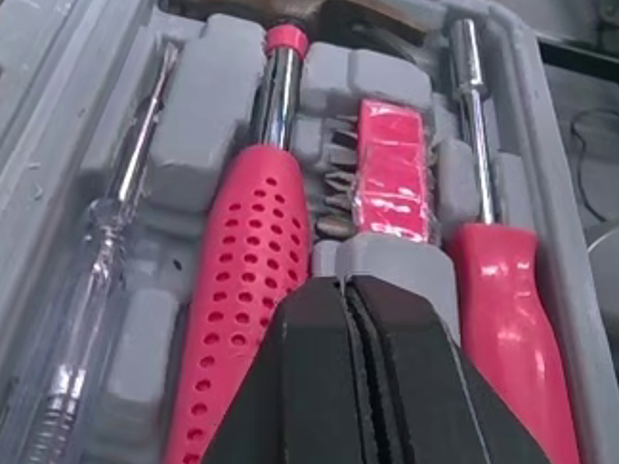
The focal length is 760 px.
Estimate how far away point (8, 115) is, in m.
0.149
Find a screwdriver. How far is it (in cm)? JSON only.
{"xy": [503, 323], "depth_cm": 14.8}
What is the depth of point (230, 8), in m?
0.212
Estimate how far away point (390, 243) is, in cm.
15.4
